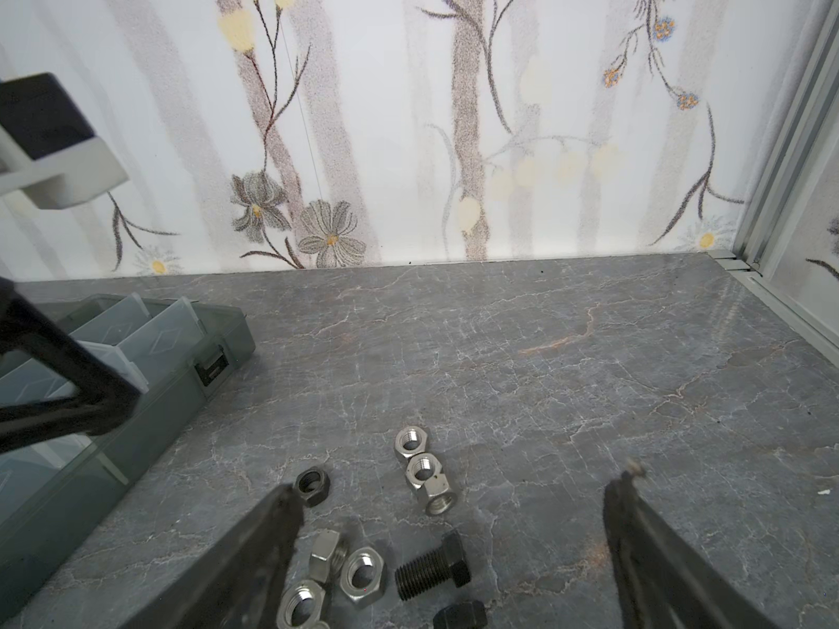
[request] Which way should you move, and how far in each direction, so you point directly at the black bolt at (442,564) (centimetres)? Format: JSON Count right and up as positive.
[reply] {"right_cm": 0, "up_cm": -12}
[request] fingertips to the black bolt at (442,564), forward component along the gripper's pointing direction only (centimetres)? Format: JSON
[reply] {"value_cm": 6}
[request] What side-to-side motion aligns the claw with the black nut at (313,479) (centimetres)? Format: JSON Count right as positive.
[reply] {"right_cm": -10}
